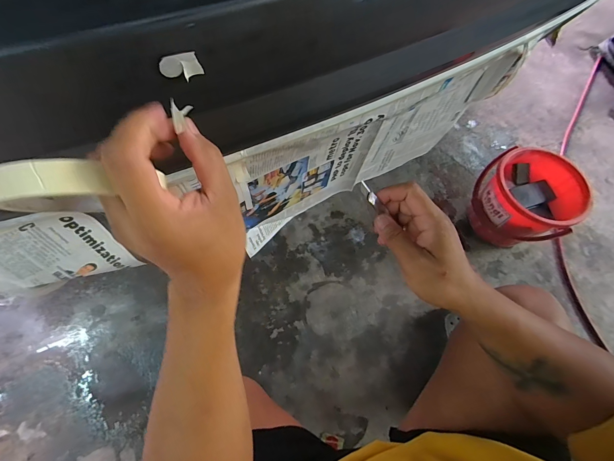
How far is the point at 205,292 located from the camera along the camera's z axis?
0.770 feet

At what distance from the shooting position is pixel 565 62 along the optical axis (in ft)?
4.790

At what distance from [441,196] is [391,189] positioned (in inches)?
33.39

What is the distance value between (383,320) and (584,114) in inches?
51.27

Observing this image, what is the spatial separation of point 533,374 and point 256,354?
2.133 ft

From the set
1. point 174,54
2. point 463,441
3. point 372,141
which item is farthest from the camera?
point 372,141

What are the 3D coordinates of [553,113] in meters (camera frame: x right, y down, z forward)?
(1.022, -0.483, 1.268)

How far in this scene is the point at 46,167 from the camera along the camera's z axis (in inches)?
6.35

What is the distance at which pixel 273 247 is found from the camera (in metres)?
0.948

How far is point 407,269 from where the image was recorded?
1.010 feet

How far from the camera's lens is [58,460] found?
0.716 m

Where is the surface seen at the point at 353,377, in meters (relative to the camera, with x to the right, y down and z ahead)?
(0.125, 0.392, 0.815)

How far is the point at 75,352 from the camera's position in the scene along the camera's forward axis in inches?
31.75

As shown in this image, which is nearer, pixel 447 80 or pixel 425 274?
pixel 425 274

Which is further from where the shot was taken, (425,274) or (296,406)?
(296,406)

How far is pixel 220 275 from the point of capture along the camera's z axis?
0.234 m

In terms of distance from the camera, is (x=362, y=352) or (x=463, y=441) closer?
(x=463, y=441)

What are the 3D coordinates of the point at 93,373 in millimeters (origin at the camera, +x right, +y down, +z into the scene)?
(-559, 373, 801)

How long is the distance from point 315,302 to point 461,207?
57.8 centimetres

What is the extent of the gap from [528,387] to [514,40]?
1.580 feet

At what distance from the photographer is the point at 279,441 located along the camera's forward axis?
0.485m

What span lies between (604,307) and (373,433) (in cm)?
81.5

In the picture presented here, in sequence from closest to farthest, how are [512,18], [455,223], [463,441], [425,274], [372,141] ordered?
1. [425,274]
2. [463,441]
3. [372,141]
4. [512,18]
5. [455,223]
